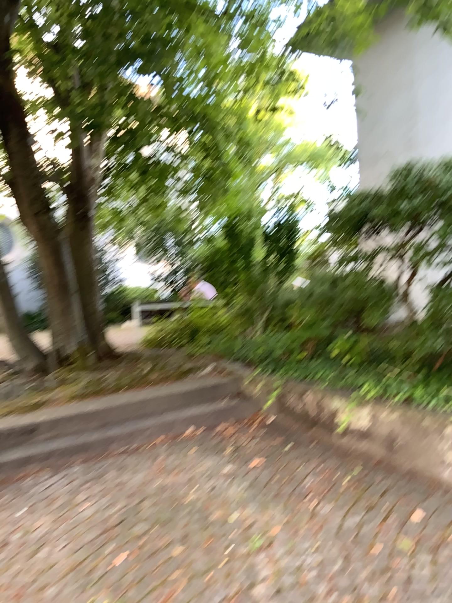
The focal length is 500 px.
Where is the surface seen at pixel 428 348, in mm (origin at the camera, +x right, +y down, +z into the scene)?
(1333, 352, 3275)

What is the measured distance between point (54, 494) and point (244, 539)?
133 centimetres

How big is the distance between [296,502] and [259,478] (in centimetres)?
37

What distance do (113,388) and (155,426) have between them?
0.78 metres

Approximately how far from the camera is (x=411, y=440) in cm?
316

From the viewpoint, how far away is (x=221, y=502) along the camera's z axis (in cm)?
272

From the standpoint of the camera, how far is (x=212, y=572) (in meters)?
2.10

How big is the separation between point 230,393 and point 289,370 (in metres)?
0.65

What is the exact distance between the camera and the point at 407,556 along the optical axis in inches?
81.8

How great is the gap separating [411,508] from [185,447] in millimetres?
1647

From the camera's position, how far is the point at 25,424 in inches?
152

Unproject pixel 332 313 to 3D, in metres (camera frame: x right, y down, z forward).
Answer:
(1.00, 0.17, 4.66)

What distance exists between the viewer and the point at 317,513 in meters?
2.49

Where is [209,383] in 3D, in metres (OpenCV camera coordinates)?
(-0.14, 0.83, 4.65)

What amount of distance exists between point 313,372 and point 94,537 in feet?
7.28

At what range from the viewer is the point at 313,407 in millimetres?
4164

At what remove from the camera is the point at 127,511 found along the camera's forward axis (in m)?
2.73

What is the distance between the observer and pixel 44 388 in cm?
466
